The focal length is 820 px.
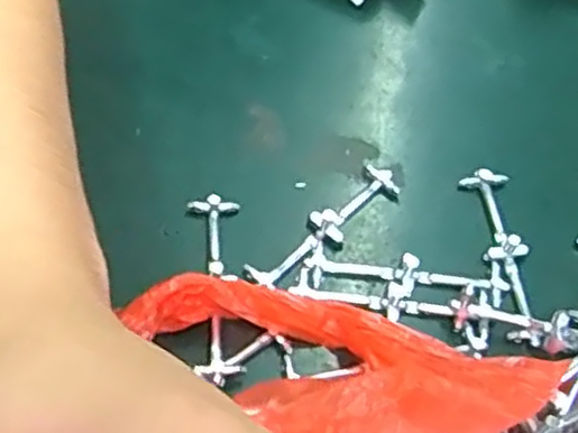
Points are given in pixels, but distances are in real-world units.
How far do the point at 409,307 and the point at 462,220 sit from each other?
4.6cm

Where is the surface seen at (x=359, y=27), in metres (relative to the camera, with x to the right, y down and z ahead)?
(0.032, -0.084, 0.366)

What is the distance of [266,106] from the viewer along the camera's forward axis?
0.333m

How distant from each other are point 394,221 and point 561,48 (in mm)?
124

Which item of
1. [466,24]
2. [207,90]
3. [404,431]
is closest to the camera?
[404,431]

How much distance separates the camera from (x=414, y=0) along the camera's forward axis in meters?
0.377

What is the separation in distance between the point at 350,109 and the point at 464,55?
58mm

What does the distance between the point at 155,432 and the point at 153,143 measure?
0.666 ft

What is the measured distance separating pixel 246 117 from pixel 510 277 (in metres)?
0.119

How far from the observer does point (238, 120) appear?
327 millimetres

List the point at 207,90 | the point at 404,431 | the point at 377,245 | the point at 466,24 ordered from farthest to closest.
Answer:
1. the point at 466,24
2. the point at 207,90
3. the point at 377,245
4. the point at 404,431

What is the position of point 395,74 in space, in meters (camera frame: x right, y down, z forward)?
(0.045, -0.060, 0.347)

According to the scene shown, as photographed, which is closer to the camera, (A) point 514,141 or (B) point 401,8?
(A) point 514,141

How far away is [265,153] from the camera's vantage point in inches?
12.58

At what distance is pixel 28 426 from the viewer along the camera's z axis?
0.447 feet

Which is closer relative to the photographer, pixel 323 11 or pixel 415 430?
pixel 415 430

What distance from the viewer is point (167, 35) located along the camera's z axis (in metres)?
0.353

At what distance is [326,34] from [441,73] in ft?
0.176

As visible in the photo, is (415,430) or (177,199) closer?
(415,430)

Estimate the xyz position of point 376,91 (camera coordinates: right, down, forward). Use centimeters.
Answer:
(3.6, -5.2, 34.2)

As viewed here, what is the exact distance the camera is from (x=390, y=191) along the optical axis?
1.032 feet

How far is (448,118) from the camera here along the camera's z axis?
334 mm

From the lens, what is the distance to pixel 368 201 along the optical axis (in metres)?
0.313
